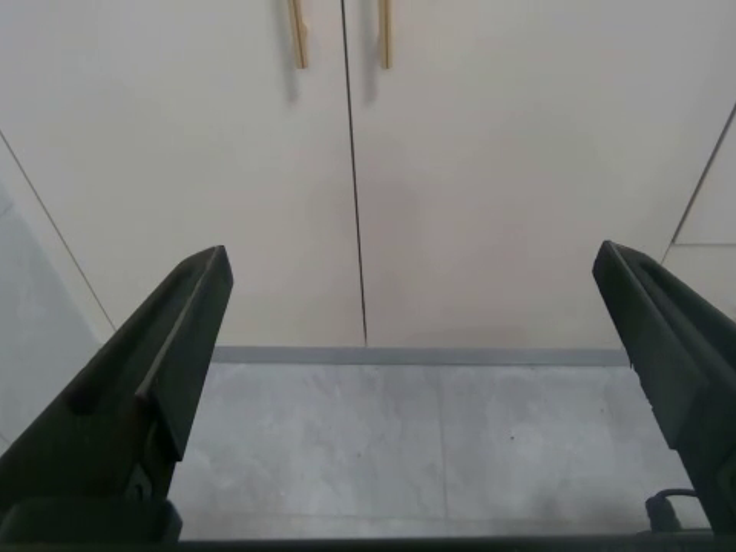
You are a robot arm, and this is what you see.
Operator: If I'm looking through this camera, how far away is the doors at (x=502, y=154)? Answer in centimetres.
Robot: 57.5
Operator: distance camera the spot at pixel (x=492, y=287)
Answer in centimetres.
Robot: 71.6
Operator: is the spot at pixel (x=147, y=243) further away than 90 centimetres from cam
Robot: No
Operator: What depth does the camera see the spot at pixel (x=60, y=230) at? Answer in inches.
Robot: 27.5
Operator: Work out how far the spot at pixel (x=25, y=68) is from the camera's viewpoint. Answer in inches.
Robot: 21.5
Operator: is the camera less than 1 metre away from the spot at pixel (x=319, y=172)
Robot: Yes
